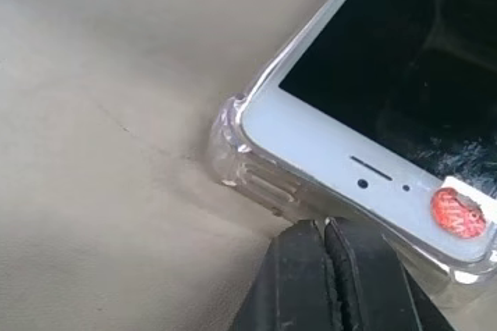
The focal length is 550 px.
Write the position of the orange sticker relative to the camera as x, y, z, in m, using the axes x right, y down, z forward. [0.036, 0.000, 0.108]
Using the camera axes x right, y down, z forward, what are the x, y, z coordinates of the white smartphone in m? [0.028, -0.026, 0.121]
